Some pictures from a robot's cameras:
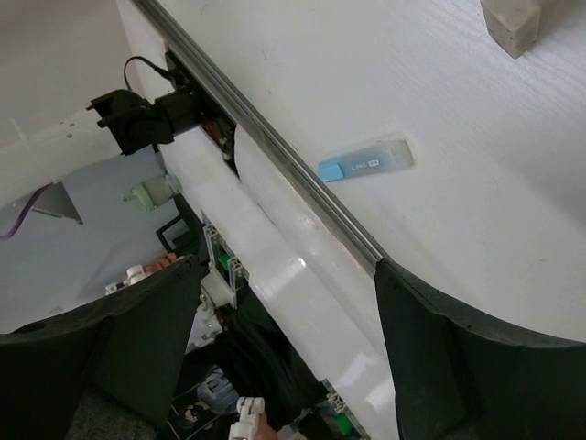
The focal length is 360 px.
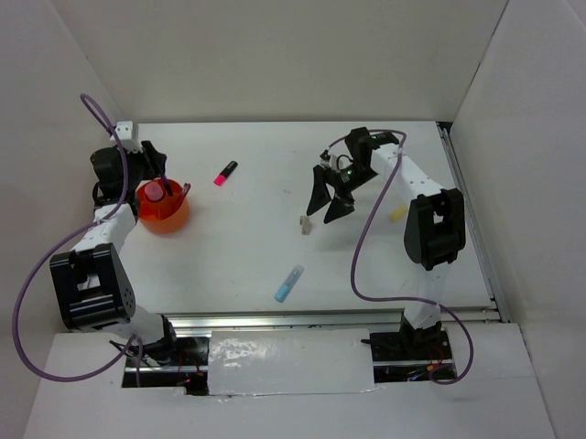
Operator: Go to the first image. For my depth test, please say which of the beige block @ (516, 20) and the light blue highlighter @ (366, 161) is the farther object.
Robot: the light blue highlighter
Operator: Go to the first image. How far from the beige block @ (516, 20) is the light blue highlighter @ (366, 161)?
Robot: 6.8 inches
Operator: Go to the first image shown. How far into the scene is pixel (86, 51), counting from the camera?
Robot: 27.3 inches
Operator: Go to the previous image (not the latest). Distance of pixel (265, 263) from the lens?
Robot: 30.0 inches
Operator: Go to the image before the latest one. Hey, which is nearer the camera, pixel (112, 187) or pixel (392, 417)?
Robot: pixel (392, 417)
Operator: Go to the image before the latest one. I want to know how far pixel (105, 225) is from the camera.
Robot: 104.7 inches
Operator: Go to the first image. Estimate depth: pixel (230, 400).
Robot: 49.4 inches
